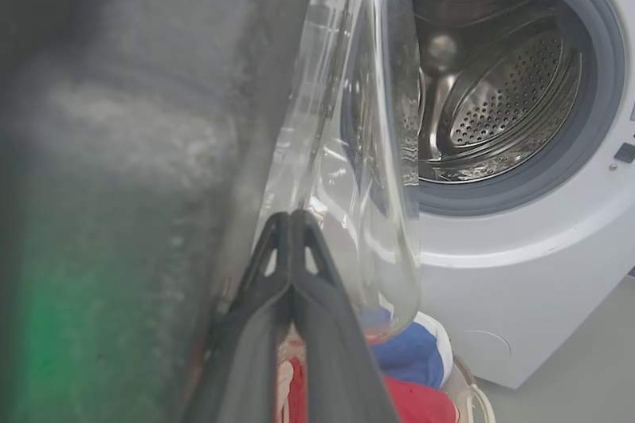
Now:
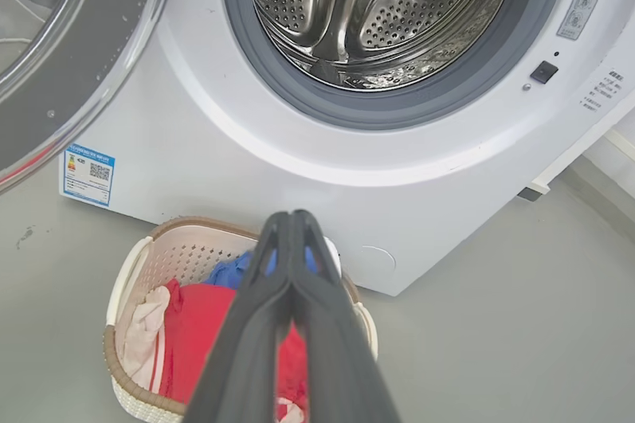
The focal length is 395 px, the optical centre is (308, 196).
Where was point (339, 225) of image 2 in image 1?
[446, 310]
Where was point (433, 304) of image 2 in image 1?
[560, 400]
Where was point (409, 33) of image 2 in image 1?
[497, 129]
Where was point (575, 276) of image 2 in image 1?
out of view
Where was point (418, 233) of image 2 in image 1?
[529, 315]
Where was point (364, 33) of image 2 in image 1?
[454, 133]
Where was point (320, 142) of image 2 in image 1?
[422, 230]
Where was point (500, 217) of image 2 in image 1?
[633, 307]
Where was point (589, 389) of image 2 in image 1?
out of view
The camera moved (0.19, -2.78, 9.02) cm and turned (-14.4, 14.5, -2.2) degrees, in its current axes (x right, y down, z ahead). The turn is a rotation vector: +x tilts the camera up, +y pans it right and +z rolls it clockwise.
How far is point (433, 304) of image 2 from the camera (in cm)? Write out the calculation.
In image 1: (560, 400)
Lens distortion: too large to triangulate
Depth ≈ 82.3 cm
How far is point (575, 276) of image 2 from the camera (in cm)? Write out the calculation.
In image 1: out of view, so can't triangulate
Depth ≈ 114.0 cm
